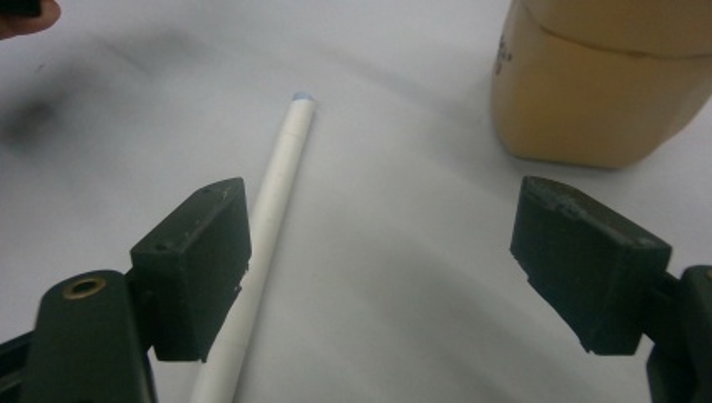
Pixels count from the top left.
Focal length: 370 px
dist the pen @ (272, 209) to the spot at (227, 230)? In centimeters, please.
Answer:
6
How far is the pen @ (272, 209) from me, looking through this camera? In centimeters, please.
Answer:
15
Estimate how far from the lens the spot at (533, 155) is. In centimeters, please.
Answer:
15
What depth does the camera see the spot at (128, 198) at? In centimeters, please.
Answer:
17
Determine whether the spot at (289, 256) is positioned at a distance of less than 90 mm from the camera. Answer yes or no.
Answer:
No.
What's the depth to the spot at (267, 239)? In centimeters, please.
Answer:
14
